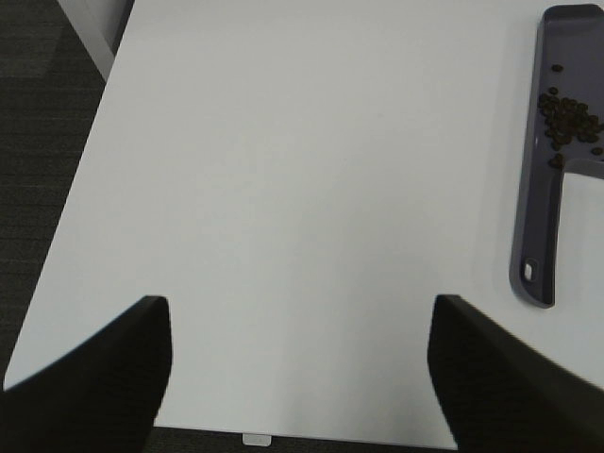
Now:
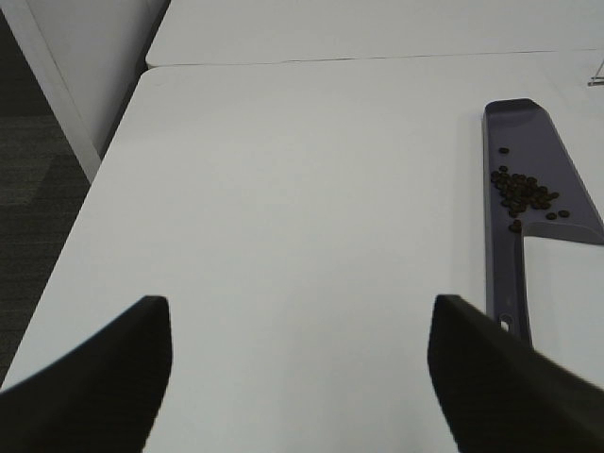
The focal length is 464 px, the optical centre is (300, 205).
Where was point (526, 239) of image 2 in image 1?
[566, 176]
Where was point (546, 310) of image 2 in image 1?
[573, 253]
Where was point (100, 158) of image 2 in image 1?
[112, 53]
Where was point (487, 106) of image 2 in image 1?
[547, 10]
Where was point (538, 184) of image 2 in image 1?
[588, 112]
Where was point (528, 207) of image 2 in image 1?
[574, 139]
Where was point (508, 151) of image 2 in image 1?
[561, 69]
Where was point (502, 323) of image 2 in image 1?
[527, 266]
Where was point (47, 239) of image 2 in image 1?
[65, 116]
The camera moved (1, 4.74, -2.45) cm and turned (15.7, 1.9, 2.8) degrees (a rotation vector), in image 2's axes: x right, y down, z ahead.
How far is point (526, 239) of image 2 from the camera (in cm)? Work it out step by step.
Match in image 1: (566, 176)
Lens distortion: small
Without the rotation = (566, 176) rotated by (-15.7, -1.9, -2.8) degrees = (552, 291)
Shift in y = 291 − 239 = 52 px
Pixels from centre = 291 − 205 = 86 px
Depth = (focal length × move down − pixels from centre × move ahead) / shift = (464 × 4.74 − 86 × (-2.45)) / 52 = (2199.36 − (-210.7)) / 52 = 2410.06 / 52 = 46.3 cm
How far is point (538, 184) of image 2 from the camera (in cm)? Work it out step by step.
Match in image 1: (588, 112)
Lens distortion: small
Without the rotation = (588, 112) rotated by (-15.7, -1.9, -2.8) degrees = (560, 228)
Shift in y = 228 − 184 = 44 px
Pixels from centre = 228 − 205 = 23 px
Depth = (focal length × move down − pixels from centre × move ahead) / shift = (464 × 4.74 − 23 × (-2.45)) / 44 = (2199.36 − (-56.35)) / 44 = 2255.71 / 44 = 51.3 cm
